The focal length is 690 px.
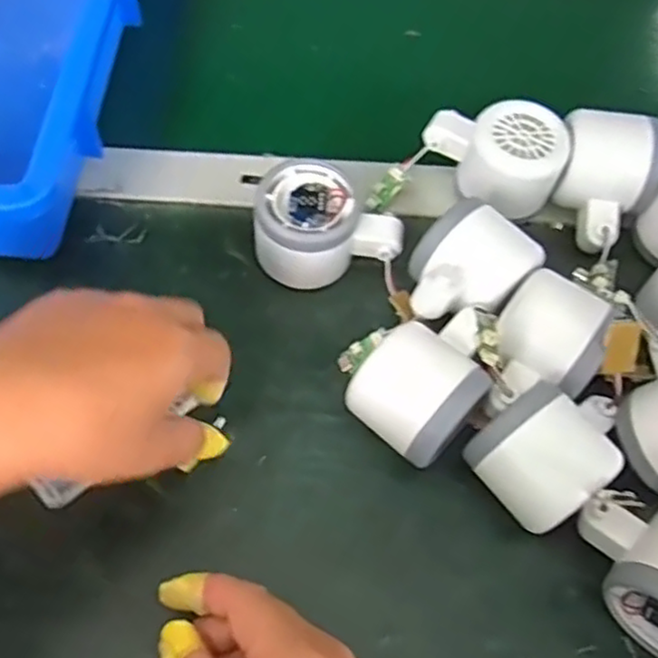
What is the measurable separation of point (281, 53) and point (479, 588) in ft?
1.356

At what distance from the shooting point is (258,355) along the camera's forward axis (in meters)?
0.396

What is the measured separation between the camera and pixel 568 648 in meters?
0.330

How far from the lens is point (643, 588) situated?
0.313 metres

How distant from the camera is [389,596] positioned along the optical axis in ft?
1.095

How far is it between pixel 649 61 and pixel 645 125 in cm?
23.4

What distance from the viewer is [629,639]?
332 mm

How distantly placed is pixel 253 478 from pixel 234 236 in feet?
0.505

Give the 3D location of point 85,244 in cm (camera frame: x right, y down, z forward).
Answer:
(-14.7, -5.1, 41.8)

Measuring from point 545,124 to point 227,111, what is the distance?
0.209 meters

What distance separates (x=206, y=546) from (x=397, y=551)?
0.096m

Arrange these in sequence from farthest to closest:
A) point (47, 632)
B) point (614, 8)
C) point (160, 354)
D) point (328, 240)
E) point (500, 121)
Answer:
1. point (614, 8)
2. point (500, 121)
3. point (328, 240)
4. point (47, 632)
5. point (160, 354)

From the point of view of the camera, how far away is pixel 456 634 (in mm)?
329

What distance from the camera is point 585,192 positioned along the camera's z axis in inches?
16.89

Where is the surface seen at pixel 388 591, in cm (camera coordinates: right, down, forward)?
(2.9, 12.8, 33.5)

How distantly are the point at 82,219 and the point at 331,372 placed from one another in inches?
7.10

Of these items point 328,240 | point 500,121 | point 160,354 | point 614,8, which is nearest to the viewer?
point 160,354

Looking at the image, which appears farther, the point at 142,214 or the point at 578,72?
the point at 578,72

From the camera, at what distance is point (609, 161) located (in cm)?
41.9

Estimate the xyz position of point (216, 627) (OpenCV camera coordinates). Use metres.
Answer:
(-0.049, 0.129, 0.295)

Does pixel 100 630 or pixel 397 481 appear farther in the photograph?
pixel 397 481

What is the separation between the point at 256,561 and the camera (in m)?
0.341

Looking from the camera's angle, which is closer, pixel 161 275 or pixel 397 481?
pixel 397 481
